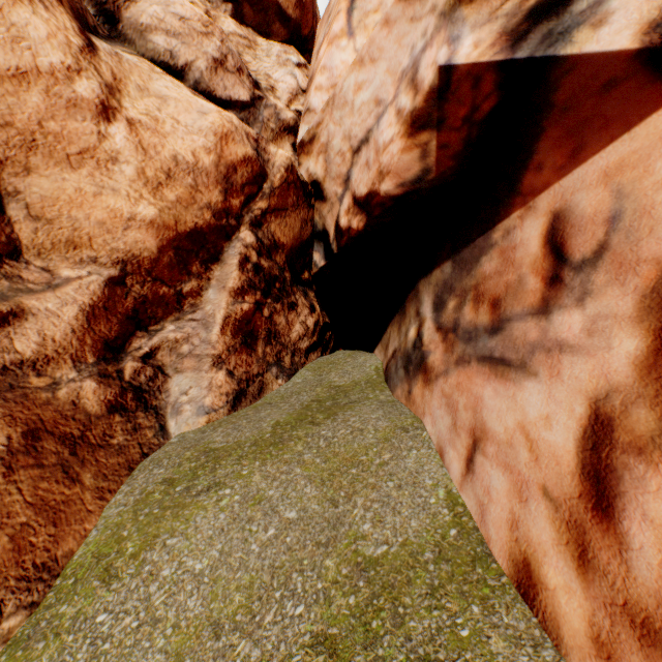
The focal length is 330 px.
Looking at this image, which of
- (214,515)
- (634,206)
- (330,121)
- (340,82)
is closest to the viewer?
(634,206)

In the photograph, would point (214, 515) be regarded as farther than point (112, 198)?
No

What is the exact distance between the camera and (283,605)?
3.22m

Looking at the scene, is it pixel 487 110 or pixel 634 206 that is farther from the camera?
pixel 487 110

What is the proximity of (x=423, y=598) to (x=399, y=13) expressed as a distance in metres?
6.81

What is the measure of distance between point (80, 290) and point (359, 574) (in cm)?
533

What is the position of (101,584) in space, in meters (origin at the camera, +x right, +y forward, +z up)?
(-2.45, 3.54, -2.72)

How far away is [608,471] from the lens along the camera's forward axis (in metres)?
2.30

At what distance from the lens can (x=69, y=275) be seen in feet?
16.0

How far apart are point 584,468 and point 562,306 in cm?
131

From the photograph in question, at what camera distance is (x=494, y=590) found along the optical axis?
296 cm

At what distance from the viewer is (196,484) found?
4629 mm

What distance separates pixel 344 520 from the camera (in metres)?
3.85

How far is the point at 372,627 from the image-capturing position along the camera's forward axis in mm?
2918

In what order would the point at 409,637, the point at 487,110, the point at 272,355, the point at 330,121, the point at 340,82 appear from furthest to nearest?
the point at 272,355, the point at 330,121, the point at 340,82, the point at 487,110, the point at 409,637

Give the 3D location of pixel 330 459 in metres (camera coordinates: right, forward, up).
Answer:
(-0.01, 4.74, -1.84)

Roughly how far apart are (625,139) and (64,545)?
22.7 feet

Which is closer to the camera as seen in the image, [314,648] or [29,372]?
[314,648]

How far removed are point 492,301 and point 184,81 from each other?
21.4ft

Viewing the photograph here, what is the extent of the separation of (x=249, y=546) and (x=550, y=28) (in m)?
5.76

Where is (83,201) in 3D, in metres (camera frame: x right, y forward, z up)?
(-3.51, 4.70, 1.84)

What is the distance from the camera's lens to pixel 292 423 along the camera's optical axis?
5754mm

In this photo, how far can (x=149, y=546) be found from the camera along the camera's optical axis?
3777mm
